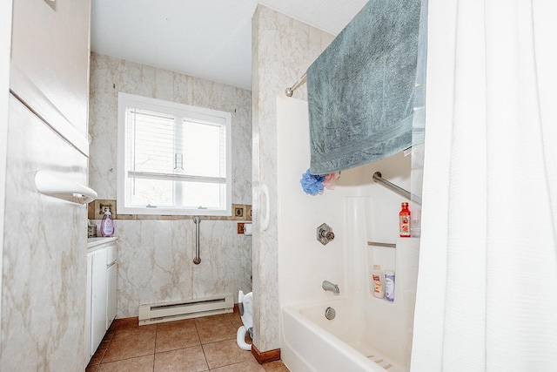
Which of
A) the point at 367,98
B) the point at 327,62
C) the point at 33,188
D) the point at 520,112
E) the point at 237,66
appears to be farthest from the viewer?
the point at 237,66

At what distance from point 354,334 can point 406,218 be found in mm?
840

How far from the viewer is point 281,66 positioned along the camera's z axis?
1843 millimetres

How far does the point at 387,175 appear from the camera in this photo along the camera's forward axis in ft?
5.82

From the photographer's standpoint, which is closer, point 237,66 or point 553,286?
point 553,286

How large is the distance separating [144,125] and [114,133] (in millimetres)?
279

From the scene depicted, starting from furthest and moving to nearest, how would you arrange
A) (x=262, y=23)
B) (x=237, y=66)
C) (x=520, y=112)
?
(x=237, y=66)
(x=262, y=23)
(x=520, y=112)

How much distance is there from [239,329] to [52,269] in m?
1.74

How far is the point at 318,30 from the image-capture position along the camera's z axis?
2.05 m

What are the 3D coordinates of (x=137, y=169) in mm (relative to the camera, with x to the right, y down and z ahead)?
(-1357, -160, 2512)

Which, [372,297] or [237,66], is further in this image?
[237,66]

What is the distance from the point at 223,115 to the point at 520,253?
9.09 ft

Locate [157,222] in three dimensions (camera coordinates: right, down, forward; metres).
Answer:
(-1.15, 0.35, 2.47)

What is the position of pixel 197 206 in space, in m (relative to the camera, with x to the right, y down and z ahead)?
(-0.84, 0.21, 2.73)

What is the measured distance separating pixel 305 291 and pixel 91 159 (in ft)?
7.03

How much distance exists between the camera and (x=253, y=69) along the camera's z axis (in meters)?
1.85

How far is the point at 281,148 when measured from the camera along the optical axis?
5.76ft

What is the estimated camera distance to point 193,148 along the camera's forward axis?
9.11 feet

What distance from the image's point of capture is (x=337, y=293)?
1.71 m

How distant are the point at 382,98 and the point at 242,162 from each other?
6.65ft

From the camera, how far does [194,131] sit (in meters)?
2.78

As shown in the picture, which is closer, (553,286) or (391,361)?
(553,286)

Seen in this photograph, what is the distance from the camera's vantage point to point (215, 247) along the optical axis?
267cm
